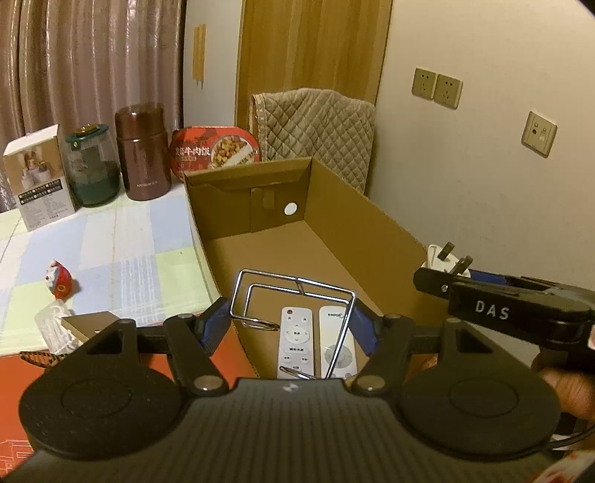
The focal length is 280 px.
Tell which is farther away: pixel 237,220 or pixel 425,62. pixel 425,62
I want to know how far pixel 235,232 is from the camera. 0.469 metres
Let me know the depth of pixel 174,153. 0.569 metres
what depth is pixel 469,100 at 0.583 metres
How far is pixel 237,220 from pixel 469,100? 0.692 metres
Give me the range from the camera to pixel 101,297. 0.332 metres
What's the as-the-crow-flies distance from pixel 235,232 to pixel 174,153? 0.266 metres
Find the depth of pixel 281,113. 0.666 metres
